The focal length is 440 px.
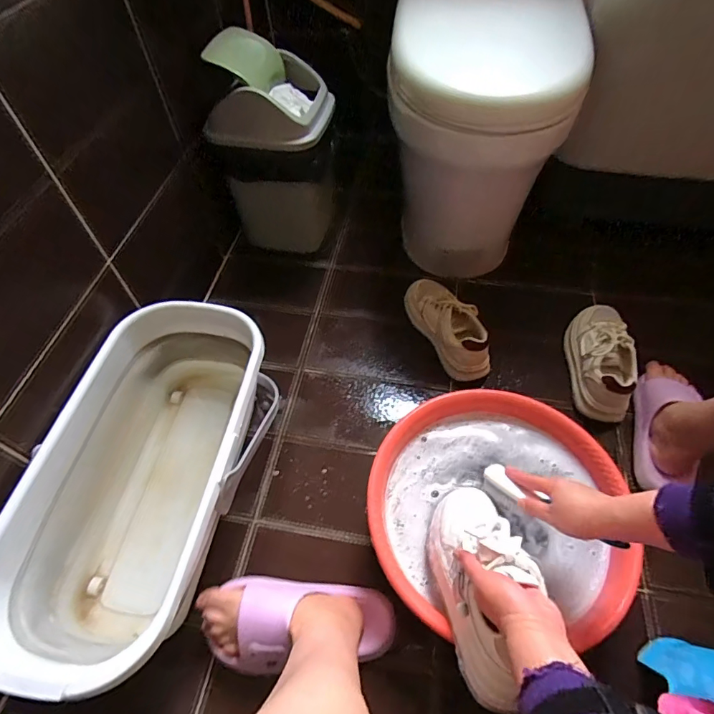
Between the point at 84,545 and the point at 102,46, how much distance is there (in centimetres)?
81.8

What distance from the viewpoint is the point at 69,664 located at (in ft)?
1.676

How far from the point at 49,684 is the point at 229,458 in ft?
0.946

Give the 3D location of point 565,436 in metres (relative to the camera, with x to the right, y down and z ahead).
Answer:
(0.322, 0.122, 0.687)

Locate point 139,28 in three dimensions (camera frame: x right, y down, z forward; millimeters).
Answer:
(-361, -546, 739)

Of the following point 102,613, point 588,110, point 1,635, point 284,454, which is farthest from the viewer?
point 588,110

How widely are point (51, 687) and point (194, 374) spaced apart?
1.585 ft

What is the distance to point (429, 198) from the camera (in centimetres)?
83.7

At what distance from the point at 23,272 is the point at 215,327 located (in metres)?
0.274

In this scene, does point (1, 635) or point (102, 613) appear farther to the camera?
point (102, 613)

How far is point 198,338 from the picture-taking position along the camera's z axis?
808 mm

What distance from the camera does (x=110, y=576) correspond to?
0.653 meters

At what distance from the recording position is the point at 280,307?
1.049m

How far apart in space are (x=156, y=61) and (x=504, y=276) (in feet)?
2.653

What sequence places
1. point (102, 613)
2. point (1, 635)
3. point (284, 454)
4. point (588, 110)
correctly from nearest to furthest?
point (1, 635) < point (102, 613) < point (284, 454) < point (588, 110)

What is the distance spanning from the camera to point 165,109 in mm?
844

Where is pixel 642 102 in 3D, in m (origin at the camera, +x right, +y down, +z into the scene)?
(0.560, -0.500, 0.872)

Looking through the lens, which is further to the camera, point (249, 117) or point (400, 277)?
point (400, 277)

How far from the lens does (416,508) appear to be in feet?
2.171

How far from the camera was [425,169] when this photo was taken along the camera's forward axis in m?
0.769

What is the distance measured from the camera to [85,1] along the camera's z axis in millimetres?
695

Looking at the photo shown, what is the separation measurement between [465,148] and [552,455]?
0.496 metres

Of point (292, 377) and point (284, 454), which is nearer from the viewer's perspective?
point (284, 454)
